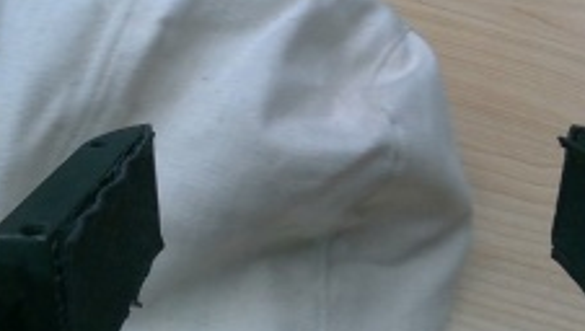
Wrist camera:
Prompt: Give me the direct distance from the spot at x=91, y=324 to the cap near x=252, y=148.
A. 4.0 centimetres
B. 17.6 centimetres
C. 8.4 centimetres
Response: C

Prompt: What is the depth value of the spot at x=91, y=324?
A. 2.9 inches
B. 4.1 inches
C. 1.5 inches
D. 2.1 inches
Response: A

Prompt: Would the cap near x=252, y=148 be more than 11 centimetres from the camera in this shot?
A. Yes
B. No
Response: A

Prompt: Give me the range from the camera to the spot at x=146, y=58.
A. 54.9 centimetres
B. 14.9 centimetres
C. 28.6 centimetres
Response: B

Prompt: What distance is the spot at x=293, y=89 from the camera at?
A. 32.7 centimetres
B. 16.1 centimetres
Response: B

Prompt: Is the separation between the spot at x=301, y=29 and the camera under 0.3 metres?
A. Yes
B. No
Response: A

